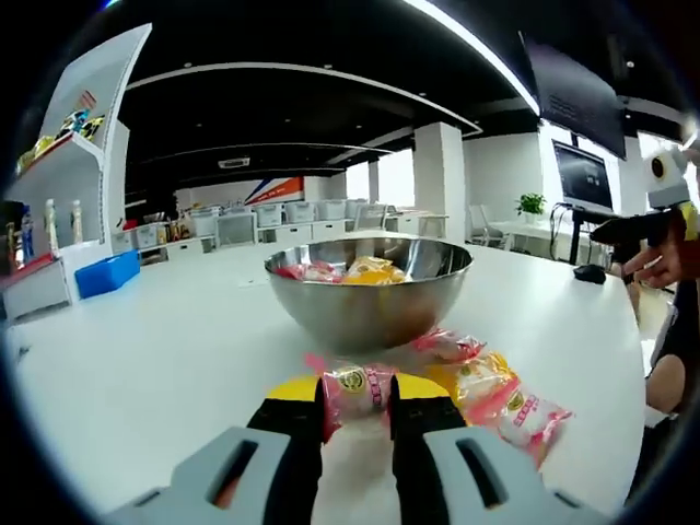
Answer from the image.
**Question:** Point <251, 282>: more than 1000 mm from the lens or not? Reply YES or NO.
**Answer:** NO

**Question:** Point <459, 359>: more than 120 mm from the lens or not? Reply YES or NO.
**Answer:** YES

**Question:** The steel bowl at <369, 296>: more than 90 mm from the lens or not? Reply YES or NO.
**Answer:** YES

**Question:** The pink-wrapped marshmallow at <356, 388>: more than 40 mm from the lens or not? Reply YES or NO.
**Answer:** YES

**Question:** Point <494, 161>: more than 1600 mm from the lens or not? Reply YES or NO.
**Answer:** YES

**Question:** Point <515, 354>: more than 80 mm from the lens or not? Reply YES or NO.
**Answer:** YES

